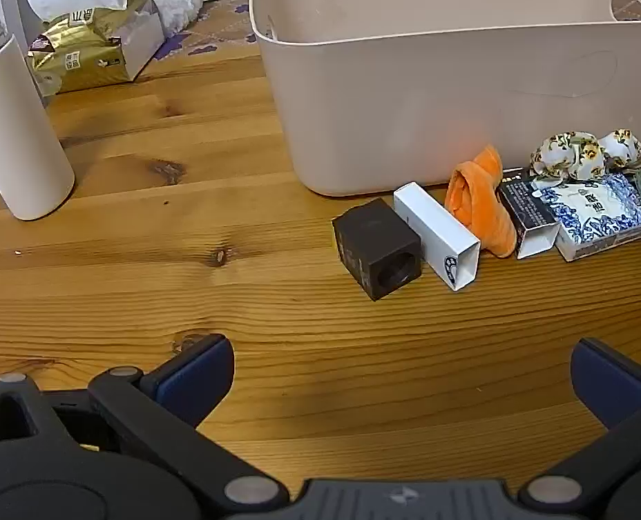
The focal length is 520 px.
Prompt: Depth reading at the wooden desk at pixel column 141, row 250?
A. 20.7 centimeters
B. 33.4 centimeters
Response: B

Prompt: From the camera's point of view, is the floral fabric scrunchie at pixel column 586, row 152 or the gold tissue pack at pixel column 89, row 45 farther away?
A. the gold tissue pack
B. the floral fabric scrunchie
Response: A

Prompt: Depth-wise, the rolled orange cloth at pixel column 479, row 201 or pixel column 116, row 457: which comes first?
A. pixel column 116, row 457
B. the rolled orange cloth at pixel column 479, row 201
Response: A

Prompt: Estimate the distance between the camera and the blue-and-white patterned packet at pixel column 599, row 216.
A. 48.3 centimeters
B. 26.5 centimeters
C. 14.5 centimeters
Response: B

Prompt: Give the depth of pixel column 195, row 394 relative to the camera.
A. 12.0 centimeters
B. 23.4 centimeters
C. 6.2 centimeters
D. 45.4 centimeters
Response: A

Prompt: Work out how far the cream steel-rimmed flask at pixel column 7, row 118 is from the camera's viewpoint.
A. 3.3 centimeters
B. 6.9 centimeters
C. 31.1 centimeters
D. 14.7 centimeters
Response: C

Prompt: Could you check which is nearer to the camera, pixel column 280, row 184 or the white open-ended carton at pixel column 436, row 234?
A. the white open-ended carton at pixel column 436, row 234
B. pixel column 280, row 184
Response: A

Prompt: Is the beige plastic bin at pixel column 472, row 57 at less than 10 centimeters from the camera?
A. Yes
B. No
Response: B

